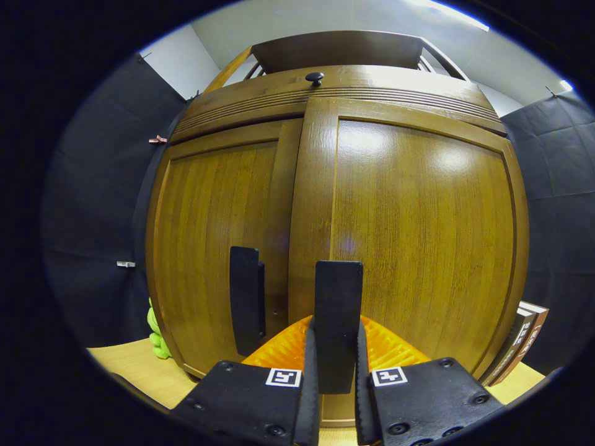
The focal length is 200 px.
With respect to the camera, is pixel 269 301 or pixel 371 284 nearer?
pixel 371 284

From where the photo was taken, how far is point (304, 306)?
16.7 centimetres

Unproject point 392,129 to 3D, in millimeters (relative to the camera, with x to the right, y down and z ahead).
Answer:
(98, -119, 177)

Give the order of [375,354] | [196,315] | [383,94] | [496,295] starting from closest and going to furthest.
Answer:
[375,354]
[496,295]
[383,94]
[196,315]

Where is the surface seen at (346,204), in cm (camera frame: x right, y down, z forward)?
(4.4, -2.0, 17.8)

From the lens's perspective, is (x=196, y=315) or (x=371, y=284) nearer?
(x=371, y=284)

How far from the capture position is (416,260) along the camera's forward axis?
0.155 m

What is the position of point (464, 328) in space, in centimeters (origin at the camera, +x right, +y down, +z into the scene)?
(17.0, 13.0, 12.4)

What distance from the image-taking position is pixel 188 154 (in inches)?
10.16

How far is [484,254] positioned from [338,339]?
0.174 metres

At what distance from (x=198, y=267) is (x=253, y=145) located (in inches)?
7.32

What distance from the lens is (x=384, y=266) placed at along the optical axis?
16.2 cm

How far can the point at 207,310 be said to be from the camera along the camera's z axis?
0.220 metres

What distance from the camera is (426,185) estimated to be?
160mm

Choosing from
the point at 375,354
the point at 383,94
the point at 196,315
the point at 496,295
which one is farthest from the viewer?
the point at 196,315

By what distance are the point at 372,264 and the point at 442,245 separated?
7.3 centimetres

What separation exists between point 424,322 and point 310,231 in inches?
6.01

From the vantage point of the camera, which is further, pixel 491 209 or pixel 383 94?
pixel 383 94

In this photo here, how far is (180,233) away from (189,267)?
5.5cm

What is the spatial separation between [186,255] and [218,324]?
0.110m

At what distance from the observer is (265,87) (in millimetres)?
246

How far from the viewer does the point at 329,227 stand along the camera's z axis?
17.5cm

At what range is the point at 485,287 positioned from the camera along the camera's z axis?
0.412 ft
